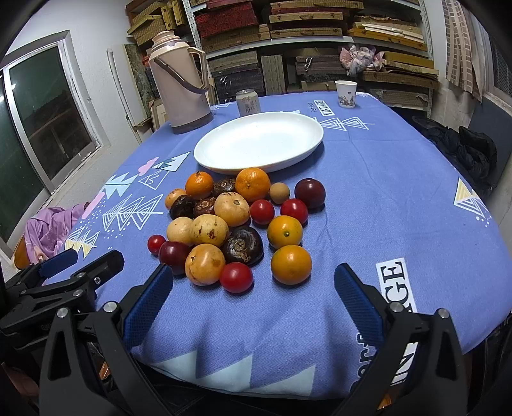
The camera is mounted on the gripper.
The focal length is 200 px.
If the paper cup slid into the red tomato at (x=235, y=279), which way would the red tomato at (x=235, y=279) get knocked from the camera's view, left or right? left
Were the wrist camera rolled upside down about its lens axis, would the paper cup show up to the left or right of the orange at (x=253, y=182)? left
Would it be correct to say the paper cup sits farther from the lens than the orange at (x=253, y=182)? yes
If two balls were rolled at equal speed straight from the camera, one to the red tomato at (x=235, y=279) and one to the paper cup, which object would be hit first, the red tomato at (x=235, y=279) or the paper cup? the red tomato
